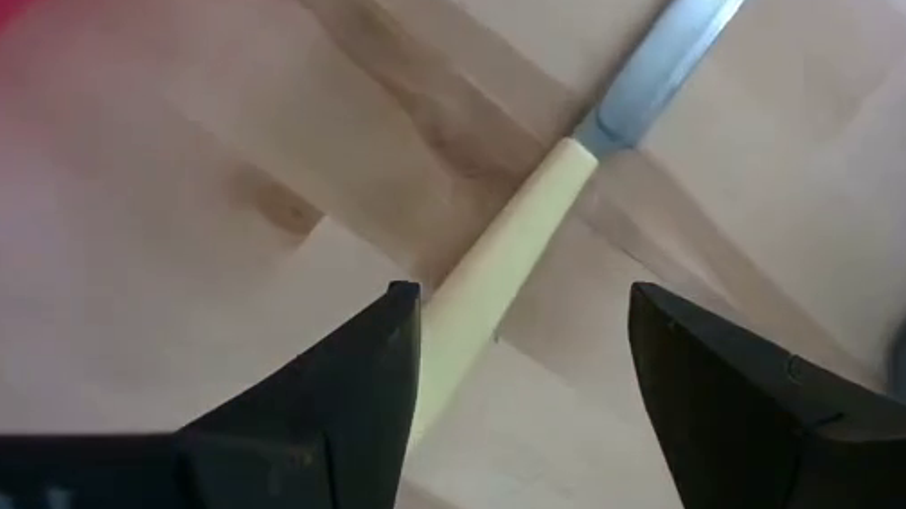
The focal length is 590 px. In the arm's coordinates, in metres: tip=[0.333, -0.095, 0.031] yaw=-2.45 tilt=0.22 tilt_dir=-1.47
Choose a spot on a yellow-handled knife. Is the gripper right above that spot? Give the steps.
Yellow-handled knife: at (506, 254)
Spot straight below the gripper: (510, 266)
Error right in the image ≈ -0.002 m
Error up in the image ≈ 0.003 m
Image right, in the arm's axes = (cos(yaw), sin(yaw)) = (cos(-2.45), sin(-2.45)) = (-0.770, -0.638)
Image up, in the arm's axes = (-sin(yaw), cos(yaw)) = (0.638, -0.770)
Move = error right * image right + error up * image up = -0.002 * (-0.770, -0.638) + 0.003 * (0.638, -0.770) = (0.003, -0.001) m
Target = tip + move = (0.333, -0.095) + (0.003, -0.001) = (0.336, -0.096) m
Distance to move = sqrt(0.003^2 + (-0.001)^2) = 0.003 m
Lined up (within 0.02 m)? 0.003 < 0.02, so yes
